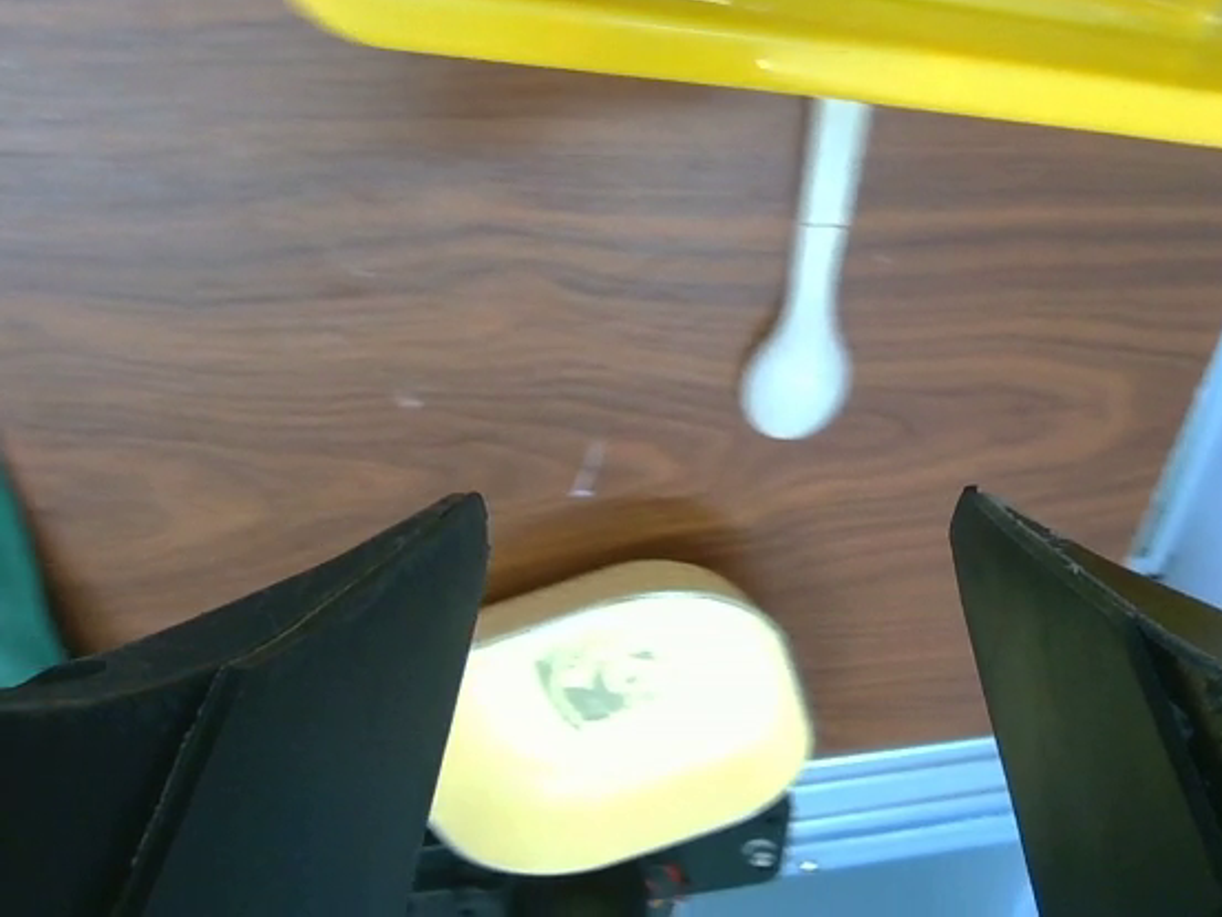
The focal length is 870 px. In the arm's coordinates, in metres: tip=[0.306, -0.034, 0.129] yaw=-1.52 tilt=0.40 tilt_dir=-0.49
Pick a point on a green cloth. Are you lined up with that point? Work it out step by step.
Green cloth: pixel (32, 650)
Where the gripper would land: (634, 254)
Error right in the image ≈ -0.196 m
Error up in the image ≈ -0.112 m
Image right, in the arm's axes = (cos(yaw), sin(yaw)) = (cos(-1.52), sin(-1.52)) = (0.051, -0.999)
Image up, in the arm's axes = (-sin(yaw), cos(yaw)) = (0.999, 0.051)
Move = error right · image right + error up · image up = -0.196 · (0.051, -0.999) + (-0.112) · (0.999, 0.051) = (-0.122, 0.190) m
Target = tip + move = (0.306, -0.034) + (-0.122, 0.190) = (0.184, 0.156) m
Distance to move = √((-0.122)² + 0.190²) = 0.226 m
Lined up (within 0.02 m)? 0.226 ≥ 0.02, so no
